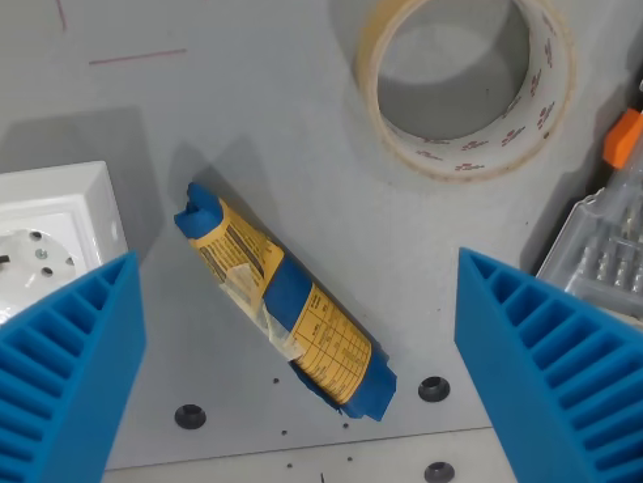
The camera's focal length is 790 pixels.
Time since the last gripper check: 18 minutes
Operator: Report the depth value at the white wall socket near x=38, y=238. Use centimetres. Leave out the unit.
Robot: 36.4
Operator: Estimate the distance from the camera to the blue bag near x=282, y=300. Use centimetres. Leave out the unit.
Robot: 39.2
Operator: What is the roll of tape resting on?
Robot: The grey table
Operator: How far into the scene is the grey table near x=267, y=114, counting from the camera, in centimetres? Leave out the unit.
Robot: 37.8
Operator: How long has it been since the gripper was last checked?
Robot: 18 minutes
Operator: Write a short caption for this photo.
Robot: A robot gripper hovers over a table with a crumpled packet, a roll of tape, a socket and a case of bits.
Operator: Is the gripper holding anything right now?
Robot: No, it is empty
